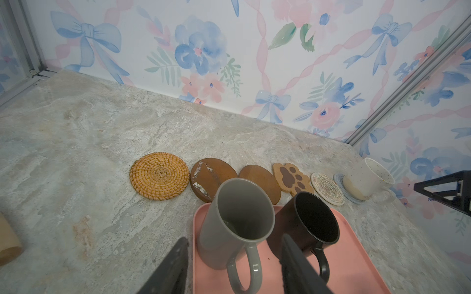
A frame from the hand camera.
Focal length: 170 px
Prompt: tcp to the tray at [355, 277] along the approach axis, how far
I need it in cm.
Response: Approximately 12.2 centimeters.

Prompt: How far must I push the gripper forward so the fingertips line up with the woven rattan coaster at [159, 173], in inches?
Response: Around 8.2 inches forward.

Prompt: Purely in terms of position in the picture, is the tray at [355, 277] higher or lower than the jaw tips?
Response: In the picture, the tray at [355, 277] appears lower than the jaw tips.

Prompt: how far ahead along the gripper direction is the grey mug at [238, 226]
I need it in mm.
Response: Around 140 millimeters forward.

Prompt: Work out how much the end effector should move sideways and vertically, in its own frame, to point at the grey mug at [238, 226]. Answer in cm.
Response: To line the gripper up with the grey mug at [238, 226] in its own frame, it should move 1.3 centimeters to the right and 15.0 centimeters down.

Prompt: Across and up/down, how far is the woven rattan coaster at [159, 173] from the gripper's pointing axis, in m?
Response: The in-plane displacement from the gripper axis to the woven rattan coaster at [159, 173] amounts to 0.137 meters to the left and 0.092 meters down.

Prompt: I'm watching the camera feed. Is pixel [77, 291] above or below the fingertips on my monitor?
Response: In the picture, pixel [77, 291] is below the fingertips.

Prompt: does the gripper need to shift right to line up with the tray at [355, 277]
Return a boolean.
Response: True

